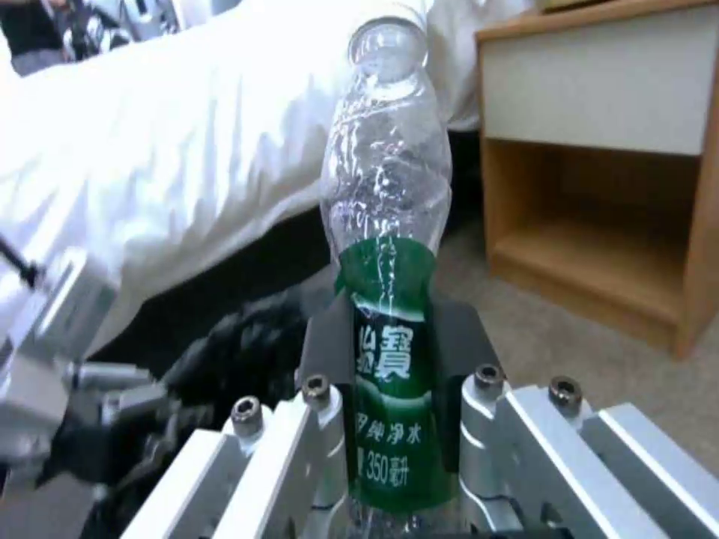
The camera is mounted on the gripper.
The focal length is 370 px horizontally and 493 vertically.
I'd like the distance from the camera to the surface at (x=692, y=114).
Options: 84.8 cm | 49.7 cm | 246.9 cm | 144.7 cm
49.7 cm
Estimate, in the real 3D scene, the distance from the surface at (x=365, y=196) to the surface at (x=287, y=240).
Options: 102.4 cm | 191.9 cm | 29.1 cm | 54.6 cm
54.6 cm
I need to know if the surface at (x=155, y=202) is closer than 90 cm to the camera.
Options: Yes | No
Yes
